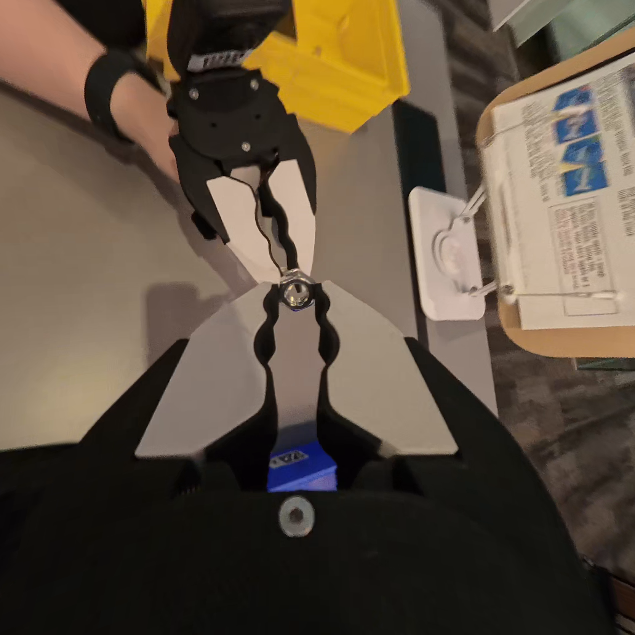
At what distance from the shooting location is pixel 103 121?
0.22m

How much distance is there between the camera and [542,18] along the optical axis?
2.51 m

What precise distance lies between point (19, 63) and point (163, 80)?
0.15 m

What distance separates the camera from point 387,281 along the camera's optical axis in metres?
0.46

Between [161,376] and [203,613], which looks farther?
[161,376]

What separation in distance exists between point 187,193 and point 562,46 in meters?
4.25

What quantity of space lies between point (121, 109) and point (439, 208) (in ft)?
1.61

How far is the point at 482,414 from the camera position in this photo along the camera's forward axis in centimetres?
7.5

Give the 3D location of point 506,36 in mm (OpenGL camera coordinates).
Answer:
(1606, 2408, -2594)

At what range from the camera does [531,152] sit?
1.213 feet

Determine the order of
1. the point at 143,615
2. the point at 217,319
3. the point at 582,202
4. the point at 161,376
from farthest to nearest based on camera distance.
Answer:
1. the point at 582,202
2. the point at 217,319
3. the point at 161,376
4. the point at 143,615

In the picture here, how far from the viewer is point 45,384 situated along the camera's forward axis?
24.5 cm

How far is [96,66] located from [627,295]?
1.663 ft

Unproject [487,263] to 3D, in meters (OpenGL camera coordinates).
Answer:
(1.022, 0.331, -1.906)

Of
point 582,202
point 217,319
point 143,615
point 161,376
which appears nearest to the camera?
point 143,615

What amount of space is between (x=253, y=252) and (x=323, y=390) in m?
0.14

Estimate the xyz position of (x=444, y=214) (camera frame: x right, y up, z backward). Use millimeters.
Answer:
(224, 185, -550)

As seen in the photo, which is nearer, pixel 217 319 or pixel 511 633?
pixel 511 633

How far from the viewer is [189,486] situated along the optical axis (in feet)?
0.20

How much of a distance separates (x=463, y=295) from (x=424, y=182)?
0.21m

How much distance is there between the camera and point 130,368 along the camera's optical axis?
279 millimetres

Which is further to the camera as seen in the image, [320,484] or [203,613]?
[320,484]

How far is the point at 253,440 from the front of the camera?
71 mm
